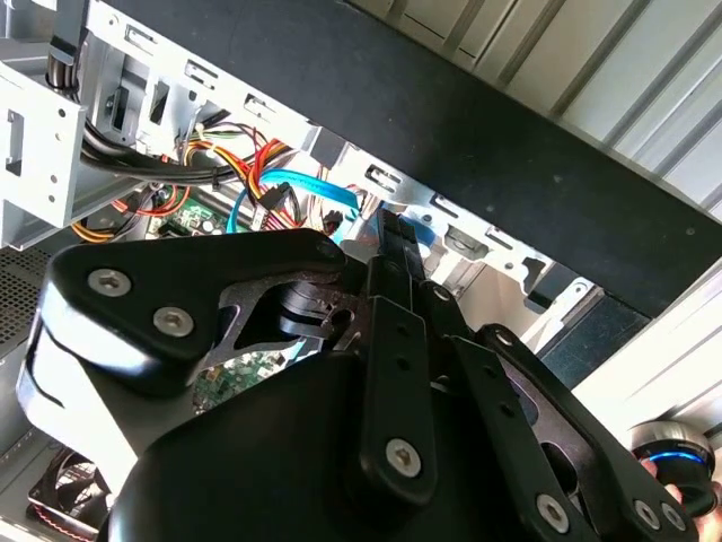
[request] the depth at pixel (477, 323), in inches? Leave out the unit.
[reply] 11.7
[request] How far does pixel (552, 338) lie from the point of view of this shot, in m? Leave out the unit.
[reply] 0.167
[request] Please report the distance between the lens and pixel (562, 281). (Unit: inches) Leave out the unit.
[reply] 6.2
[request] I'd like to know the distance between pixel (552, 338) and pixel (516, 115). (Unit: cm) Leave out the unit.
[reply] 8.4
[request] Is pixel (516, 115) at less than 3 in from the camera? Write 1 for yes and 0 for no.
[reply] 0
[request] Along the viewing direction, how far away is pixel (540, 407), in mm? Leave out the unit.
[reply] 106
